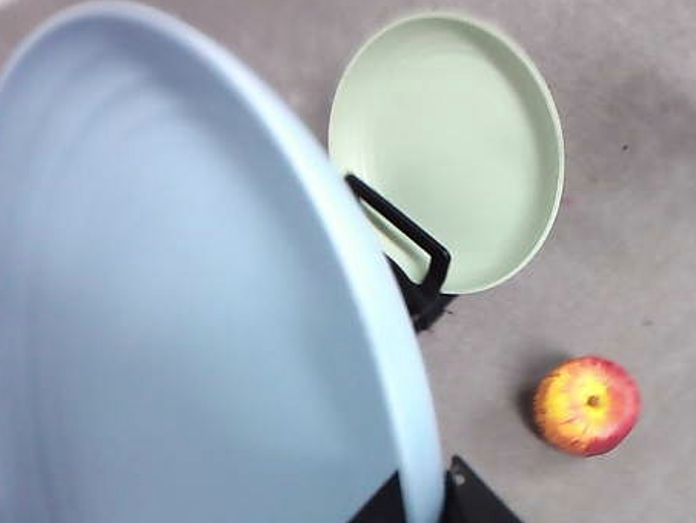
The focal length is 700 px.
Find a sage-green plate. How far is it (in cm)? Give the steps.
Location: (444, 119)
Edge pixels: (372, 39), (543, 241)
Size in the image = sqrt((543 - 372)^2 + (241 - 39)^2) = 265 px
Physical size ≈ 18.9 cm
Distance from the camera = focal length * physical size / size in the image = 700 * 18.9 / 265 = 49.9 cm
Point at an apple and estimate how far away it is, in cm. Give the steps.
Location: (587, 400)
Edge pixels: (564, 449), (609, 360)
Size in the image = sqrt((609 - 564)^2 + (449 - 360)^2) = 100 px
Physical size ≈ 7.2 cm
Distance from the camera = focal length * physical size / size in the image = 700 * 7.2 / 100 = 50.4 cm
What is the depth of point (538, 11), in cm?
71.6
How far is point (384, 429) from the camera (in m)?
0.138
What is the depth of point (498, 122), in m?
0.494
